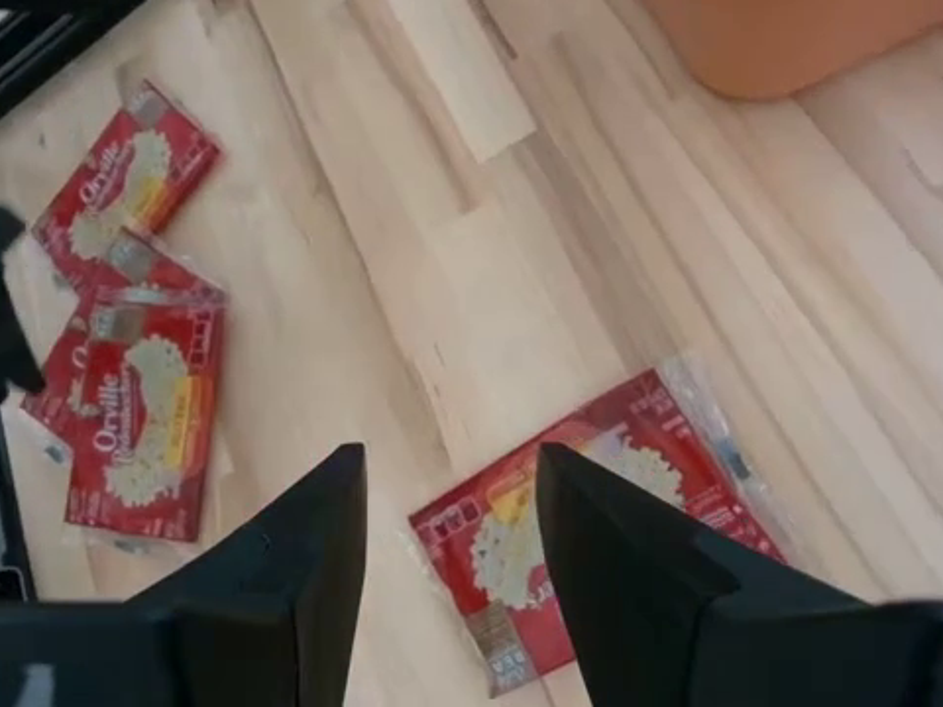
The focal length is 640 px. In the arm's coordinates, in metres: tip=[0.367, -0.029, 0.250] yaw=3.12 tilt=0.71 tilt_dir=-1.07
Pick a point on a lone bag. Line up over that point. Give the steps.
Lone bag: pixel (507, 560)
Where the gripper would land: (609, 500)
Gap right in the image ≈ -0.056 m
Gap up in the image ≈ -0.031 m
Image right, in the arm's axes = (cos(yaw), sin(yaw)) = (cos(3.12), sin(3.12)) = (-1.000, 0.022)
Image up, in the arm's axes = (-sin(yaw), cos(yaw)) = (-0.022, -1.000)
Move = gap right · image right + gap up · image up = -0.056 · (-1.000, 0.022) + (-0.031) · (-0.022, -1.000) = (0.057, 0.030) m
New position = tip + move = (0.367, -0.029) + (0.057, 0.030) = (0.424, 0.001) m
Distance to move = √(0.057² + 0.030²) = 0.064 m
Lined up already (within 0.02 m)? 0.064 ≥ 0.02, so no
